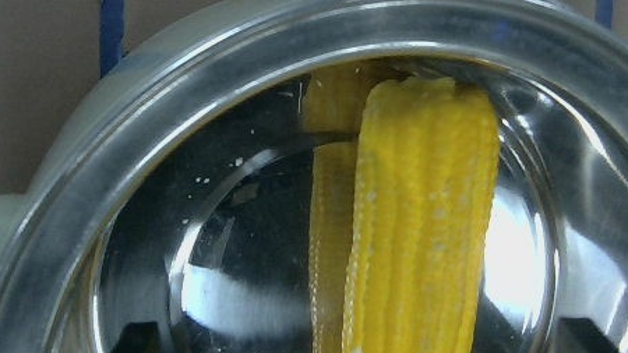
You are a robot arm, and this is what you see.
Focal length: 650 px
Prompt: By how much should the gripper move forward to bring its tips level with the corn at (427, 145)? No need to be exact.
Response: 5 centimetres

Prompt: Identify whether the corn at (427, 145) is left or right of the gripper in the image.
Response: right

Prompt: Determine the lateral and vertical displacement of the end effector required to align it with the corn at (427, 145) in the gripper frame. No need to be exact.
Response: right 3 centimetres, then up 4 centimetres

